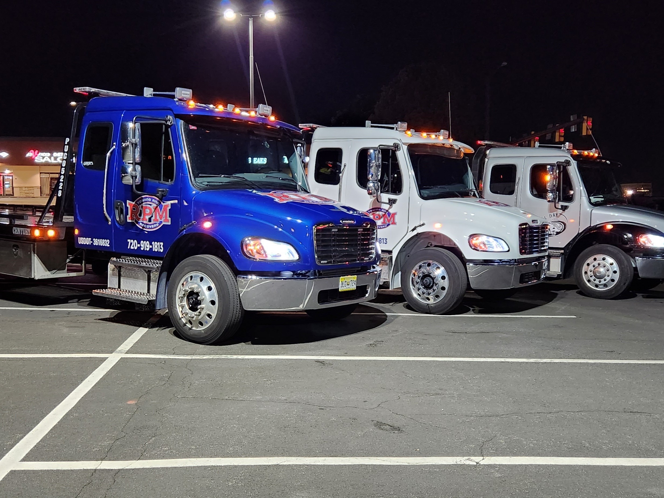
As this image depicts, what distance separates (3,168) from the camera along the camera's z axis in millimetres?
38844

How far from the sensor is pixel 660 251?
37.6 feet

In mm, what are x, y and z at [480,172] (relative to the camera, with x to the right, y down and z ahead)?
(2847, -1458, 13281)

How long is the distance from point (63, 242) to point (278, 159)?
323 centimetres

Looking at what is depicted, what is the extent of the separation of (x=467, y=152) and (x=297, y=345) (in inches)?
203

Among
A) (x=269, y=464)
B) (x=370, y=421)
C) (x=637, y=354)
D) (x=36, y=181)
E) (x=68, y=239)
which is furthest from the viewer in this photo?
(x=36, y=181)

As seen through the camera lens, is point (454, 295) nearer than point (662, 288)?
Yes

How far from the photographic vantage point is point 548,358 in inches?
287

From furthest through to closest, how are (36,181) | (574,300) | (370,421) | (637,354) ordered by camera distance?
(36,181) → (574,300) → (637,354) → (370,421)

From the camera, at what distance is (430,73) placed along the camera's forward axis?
36.9 m

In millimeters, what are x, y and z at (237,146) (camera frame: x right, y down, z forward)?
(-1163, -1263, 8539)

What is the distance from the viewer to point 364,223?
27.6 feet

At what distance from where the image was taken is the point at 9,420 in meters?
5.04

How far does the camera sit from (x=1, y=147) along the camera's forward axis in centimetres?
3878

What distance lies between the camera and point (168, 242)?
324 inches

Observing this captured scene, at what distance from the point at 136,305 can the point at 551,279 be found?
23.8ft

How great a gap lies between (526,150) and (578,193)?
1272mm

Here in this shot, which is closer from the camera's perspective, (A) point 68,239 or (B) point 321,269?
(B) point 321,269

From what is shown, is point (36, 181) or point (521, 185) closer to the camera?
point (521, 185)

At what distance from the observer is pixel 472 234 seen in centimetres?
967

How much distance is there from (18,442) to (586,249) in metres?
9.99

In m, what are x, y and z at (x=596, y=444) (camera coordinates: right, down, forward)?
(1.78, 1.32, 4.67)

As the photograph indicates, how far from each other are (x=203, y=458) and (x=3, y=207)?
9798mm
